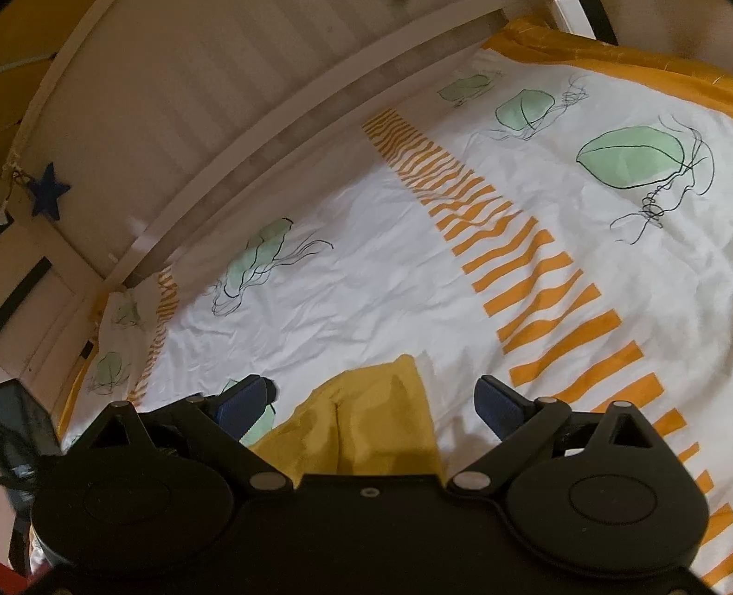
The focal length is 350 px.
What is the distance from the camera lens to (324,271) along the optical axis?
496 millimetres

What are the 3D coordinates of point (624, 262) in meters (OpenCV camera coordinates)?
(0.199, -0.028, 0.213)

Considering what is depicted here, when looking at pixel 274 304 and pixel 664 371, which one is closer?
pixel 664 371

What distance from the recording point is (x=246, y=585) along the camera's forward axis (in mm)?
33

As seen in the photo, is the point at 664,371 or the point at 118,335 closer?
the point at 664,371

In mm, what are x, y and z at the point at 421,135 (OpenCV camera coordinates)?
(104, -308, 603)

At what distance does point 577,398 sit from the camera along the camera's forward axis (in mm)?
185

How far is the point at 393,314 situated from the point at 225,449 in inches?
11.23

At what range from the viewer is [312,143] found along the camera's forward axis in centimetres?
86.2

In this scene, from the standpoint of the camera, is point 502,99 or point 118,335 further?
point 118,335

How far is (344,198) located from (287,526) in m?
0.631

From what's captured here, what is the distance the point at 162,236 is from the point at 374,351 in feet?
3.287

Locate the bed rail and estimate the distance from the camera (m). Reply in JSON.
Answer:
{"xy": [248, 142], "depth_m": 0.860}

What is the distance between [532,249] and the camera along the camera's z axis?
0.285 metres

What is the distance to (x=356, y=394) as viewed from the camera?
0.981ft

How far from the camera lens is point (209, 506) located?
4.7 cm

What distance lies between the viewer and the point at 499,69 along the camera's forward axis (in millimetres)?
596

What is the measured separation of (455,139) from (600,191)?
0.989 ft
